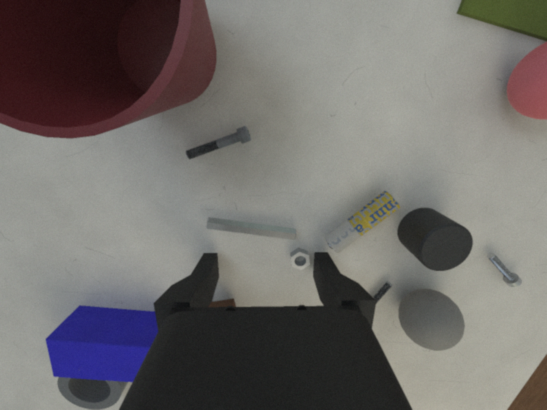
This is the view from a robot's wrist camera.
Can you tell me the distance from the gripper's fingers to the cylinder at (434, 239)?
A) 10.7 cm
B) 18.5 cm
A) 10.7 cm
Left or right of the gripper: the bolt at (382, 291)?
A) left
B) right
B) right
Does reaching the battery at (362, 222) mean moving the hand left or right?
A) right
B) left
A) right
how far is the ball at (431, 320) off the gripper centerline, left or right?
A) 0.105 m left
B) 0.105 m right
B) 0.105 m right
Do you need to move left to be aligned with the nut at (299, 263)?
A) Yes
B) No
B) No
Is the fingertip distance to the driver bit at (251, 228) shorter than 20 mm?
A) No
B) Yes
A) No
